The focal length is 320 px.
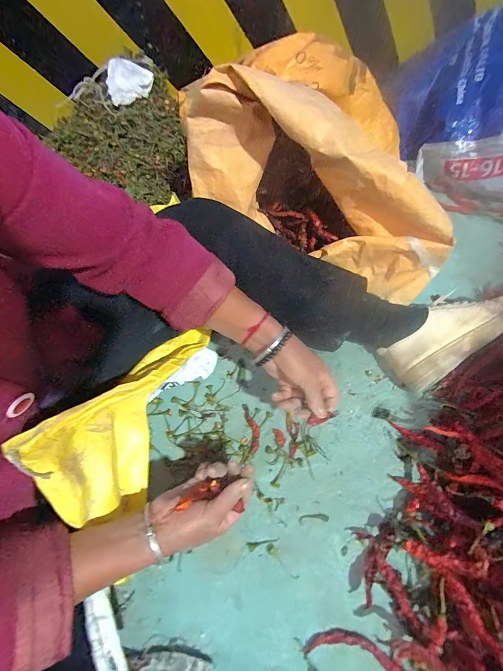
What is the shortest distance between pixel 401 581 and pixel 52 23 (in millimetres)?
1145

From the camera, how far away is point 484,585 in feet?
1.132

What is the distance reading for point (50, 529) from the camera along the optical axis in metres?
0.319

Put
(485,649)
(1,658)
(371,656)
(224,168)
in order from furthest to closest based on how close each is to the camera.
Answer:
(224,168) → (371,656) → (485,649) → (1,658)

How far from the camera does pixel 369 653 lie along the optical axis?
35.3cm

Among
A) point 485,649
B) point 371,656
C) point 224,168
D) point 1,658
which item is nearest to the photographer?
point 1,658

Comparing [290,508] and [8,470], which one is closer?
[8,470]

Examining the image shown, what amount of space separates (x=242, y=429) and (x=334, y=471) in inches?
5.74

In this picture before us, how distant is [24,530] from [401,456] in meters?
0.450

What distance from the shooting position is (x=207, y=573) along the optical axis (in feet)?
1.307

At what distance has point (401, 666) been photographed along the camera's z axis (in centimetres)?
34.9

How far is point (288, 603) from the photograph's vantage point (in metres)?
0.381

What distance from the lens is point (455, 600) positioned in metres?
0.348

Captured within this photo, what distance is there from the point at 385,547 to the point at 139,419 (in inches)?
14.00

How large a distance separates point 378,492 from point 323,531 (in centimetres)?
9.0

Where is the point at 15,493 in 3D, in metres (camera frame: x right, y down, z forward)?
(-0.263, 0.176, 0.351)

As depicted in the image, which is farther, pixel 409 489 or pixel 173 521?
pixel 409 489

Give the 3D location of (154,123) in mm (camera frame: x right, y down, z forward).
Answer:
(-200, -438, 652)

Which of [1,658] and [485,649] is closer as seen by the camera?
[1,658]

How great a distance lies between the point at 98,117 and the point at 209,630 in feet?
2.910

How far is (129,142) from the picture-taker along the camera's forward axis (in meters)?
0.651

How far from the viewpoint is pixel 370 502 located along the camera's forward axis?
1.408 ft

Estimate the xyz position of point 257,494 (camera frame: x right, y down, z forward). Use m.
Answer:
(0.008, 0.220, 0.437)
